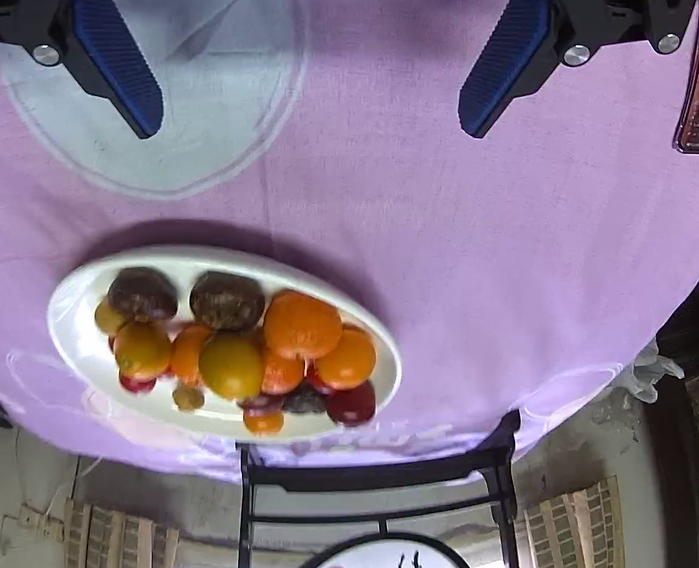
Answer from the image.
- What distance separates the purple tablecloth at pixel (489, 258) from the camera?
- 0.220 metres
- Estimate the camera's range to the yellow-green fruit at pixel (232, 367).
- 0.195 metres
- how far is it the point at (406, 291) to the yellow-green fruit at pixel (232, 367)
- 0.115 metres
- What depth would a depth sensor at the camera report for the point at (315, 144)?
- 0.159 metres
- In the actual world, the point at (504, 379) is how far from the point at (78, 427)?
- 0.552 metres
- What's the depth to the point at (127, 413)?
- 0.367 metres
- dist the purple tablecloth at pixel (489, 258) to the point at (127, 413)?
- 0.411 metres
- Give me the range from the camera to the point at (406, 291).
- 0.235 metres
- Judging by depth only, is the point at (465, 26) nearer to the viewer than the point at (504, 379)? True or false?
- True
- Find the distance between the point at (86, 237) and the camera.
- 0.186 metres
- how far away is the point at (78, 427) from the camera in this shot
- 0.409 metres
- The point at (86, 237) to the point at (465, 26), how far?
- 0.233 metres
